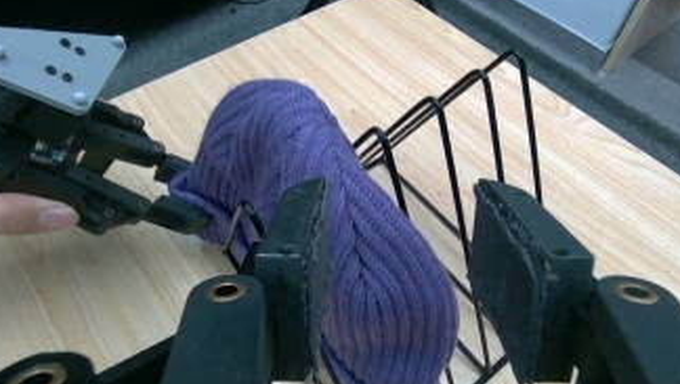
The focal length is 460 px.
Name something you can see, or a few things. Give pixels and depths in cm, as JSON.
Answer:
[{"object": "beanie", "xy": [338, 240], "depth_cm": 18.3}]

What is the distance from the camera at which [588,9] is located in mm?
1283

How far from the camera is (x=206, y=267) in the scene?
35.4 centimetres

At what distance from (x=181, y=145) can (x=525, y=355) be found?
0.401 m

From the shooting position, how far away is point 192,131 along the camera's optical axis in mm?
438

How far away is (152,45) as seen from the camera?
4.896 ft

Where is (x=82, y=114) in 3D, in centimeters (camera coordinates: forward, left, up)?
(21.7, 11.9, 3.6)

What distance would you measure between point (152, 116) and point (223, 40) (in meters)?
1.154

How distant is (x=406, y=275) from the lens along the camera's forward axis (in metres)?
0.184

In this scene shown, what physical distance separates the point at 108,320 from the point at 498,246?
323 millimetres

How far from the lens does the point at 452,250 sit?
0.357 meters

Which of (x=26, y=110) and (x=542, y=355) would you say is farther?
(x=26, y=110)

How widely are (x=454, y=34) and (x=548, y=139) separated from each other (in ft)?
0.577

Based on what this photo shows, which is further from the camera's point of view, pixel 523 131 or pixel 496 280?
pixel 523 131

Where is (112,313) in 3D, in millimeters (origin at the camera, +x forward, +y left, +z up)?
(334, 162, -87)

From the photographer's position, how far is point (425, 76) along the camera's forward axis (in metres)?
0.476

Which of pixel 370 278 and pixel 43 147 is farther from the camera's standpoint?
pixel 43 147

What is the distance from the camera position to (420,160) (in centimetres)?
41.1
